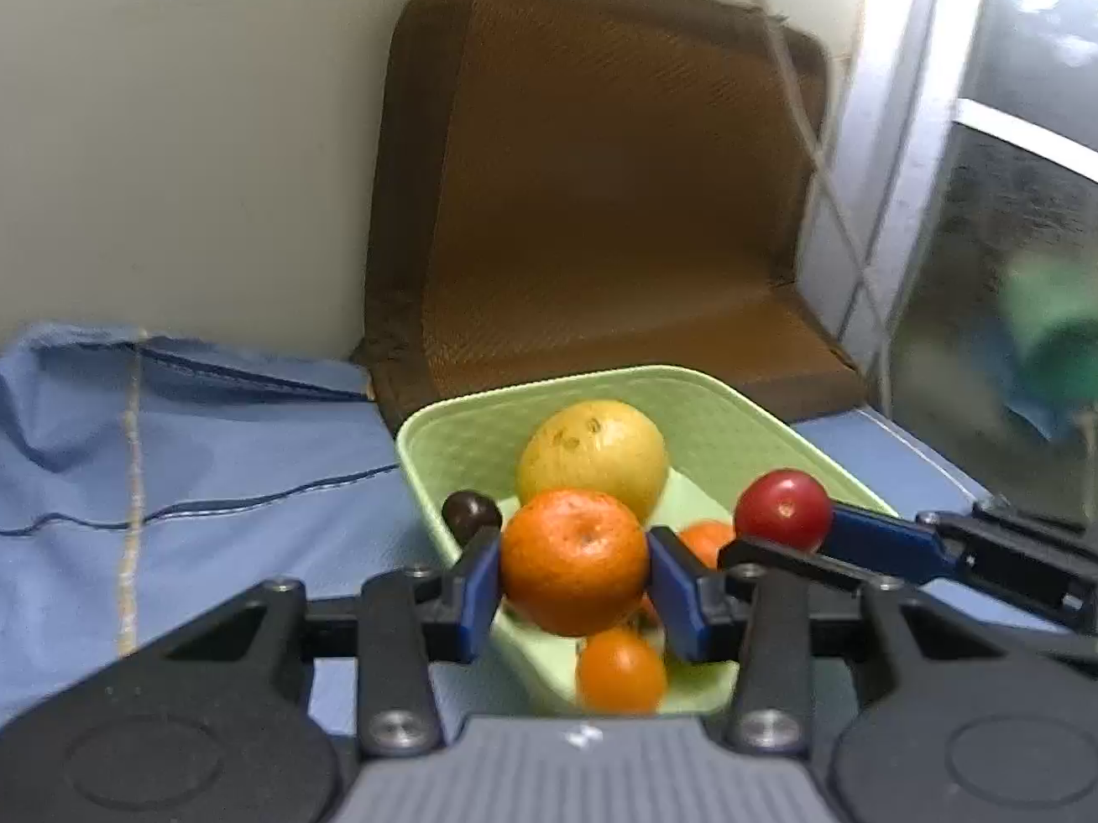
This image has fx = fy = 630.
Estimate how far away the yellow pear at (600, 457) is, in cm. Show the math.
Actual size ≈ 6.2 cm
Opposite edges: (524, 444), (669, 470)
Size in pixels = √((669 - 524)² + (470 - 444)²) = 147 px
Depth = focal length · actual size / size in pixels = 630 · 6.2 / 147 = 26.6 cm
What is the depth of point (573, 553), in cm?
13.0
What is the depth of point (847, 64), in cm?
48.0
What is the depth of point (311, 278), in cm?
35.9
